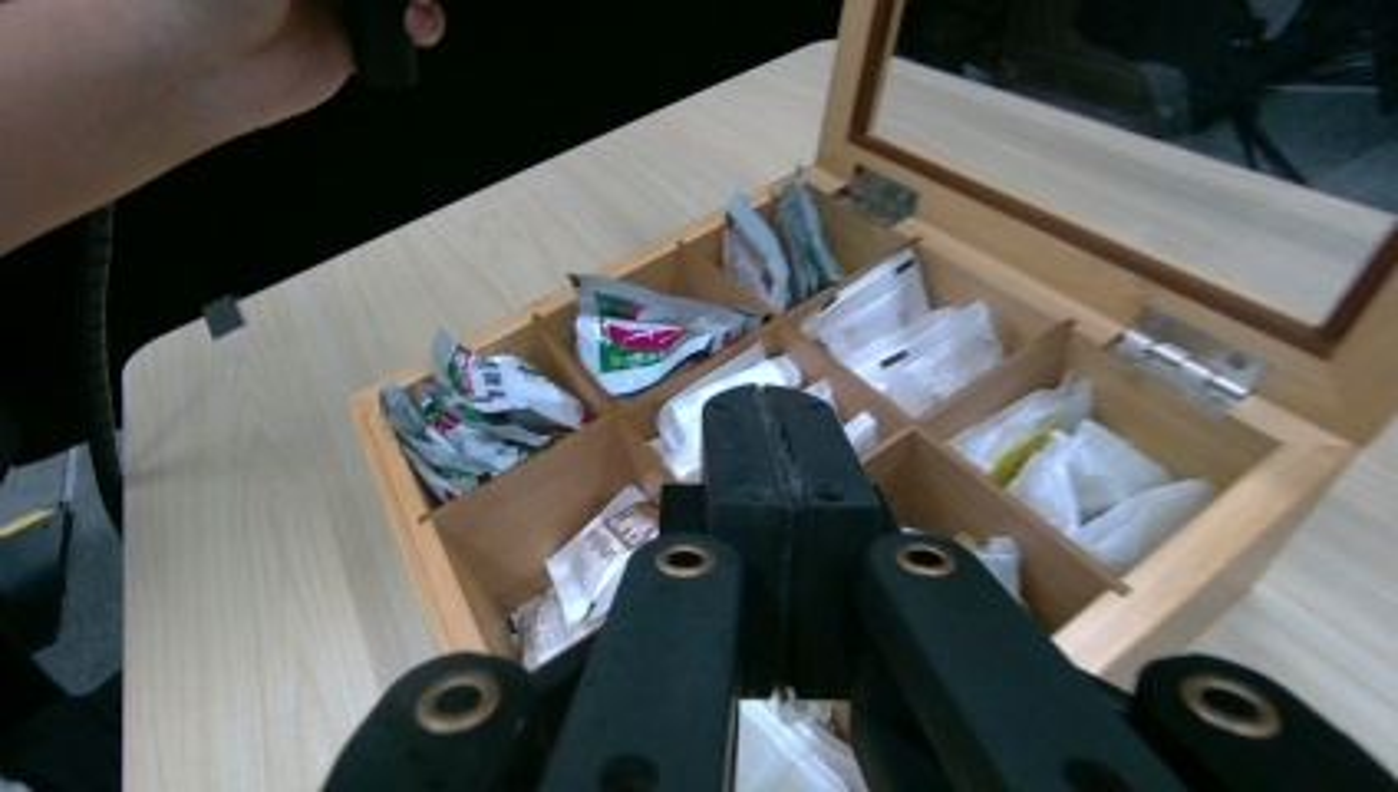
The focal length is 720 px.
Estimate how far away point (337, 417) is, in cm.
38.4
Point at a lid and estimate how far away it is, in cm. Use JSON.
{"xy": [1040, 127], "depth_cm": 46.9}
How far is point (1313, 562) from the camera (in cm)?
24.3
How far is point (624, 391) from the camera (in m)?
0.275
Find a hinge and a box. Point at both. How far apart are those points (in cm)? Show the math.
Hinge: at (1168, 348), depth ≈ 22.2 cm
Box: at (1178, 278), depth ≈ 21.8 cm
Difference across the image ≈ 2.1 cm
Depth difference = 22.2 - 21.8 = 0.4 cm
Straight-line distance = √(difference across the image² + depth difference²) = √(2.1² + 0.4²) = 2.1 cm
